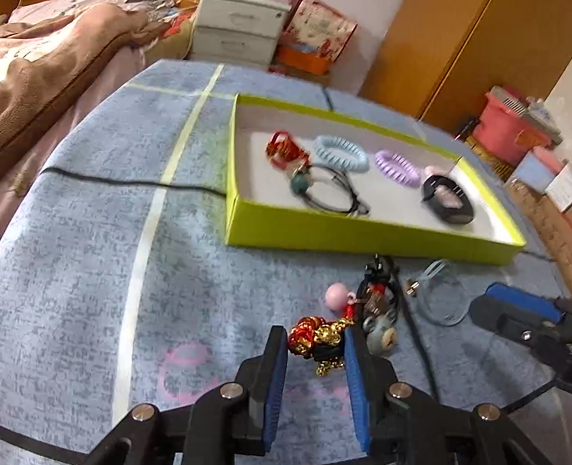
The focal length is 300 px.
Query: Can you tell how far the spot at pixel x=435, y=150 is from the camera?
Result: 310 millimeters
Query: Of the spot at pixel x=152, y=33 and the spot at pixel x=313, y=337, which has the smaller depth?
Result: the spot at pixel x=313, y=337
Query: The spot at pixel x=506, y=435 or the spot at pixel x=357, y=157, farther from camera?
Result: the spot at pixel x=357, y=157
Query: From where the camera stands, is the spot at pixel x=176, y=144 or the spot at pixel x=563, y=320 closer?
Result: the spot at pixel x=563, y=320
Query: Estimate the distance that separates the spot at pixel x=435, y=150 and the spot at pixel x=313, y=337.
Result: 293 millimeters
